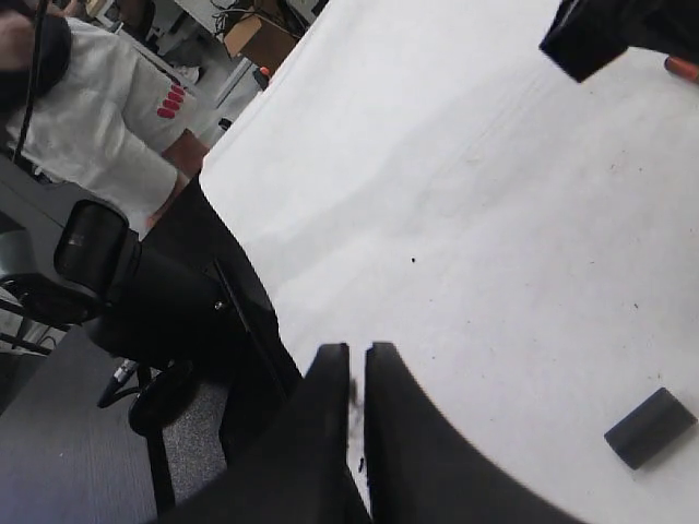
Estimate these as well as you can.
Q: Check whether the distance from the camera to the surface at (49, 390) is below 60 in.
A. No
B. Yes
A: B
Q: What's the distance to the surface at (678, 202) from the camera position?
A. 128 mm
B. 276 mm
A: B
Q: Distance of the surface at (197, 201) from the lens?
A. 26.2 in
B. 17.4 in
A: A
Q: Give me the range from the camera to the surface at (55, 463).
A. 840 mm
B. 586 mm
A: B
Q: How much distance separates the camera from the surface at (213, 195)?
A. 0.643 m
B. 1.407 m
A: A
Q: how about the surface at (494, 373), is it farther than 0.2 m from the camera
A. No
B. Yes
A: B
